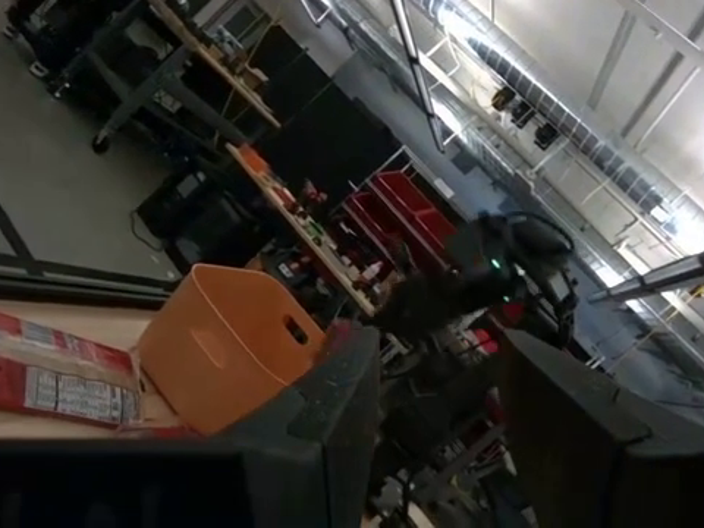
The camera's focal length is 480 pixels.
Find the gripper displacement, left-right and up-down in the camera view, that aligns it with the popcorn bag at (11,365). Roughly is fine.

0.33 m left / 0.15 m down.

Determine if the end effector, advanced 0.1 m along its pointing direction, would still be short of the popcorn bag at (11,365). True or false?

True.

